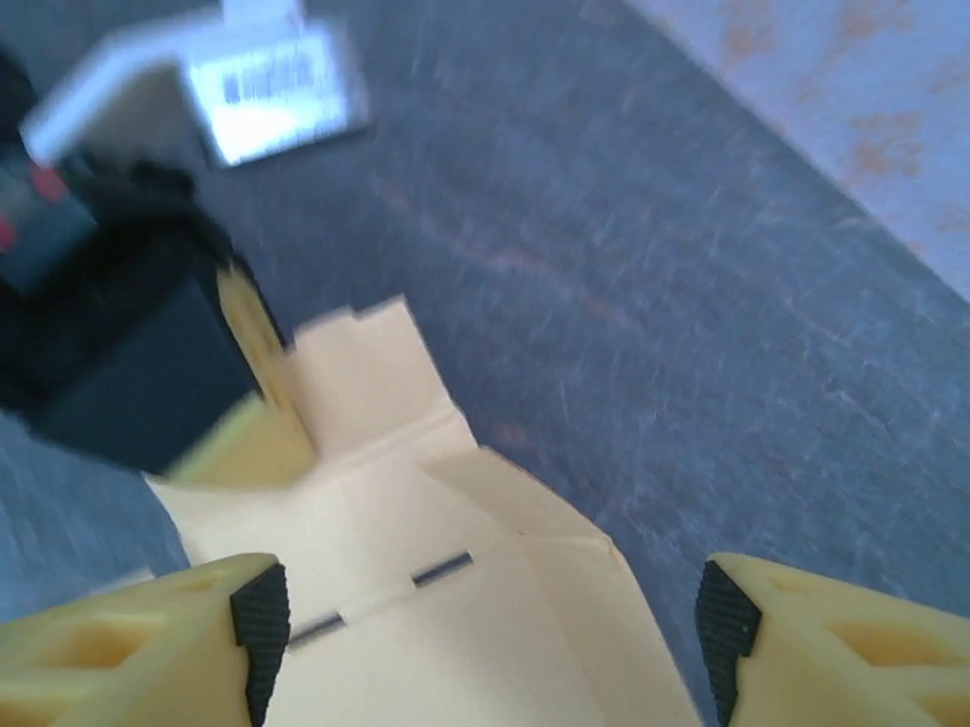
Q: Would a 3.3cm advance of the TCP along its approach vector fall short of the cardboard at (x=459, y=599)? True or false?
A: true
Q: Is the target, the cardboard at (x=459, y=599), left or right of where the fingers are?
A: left
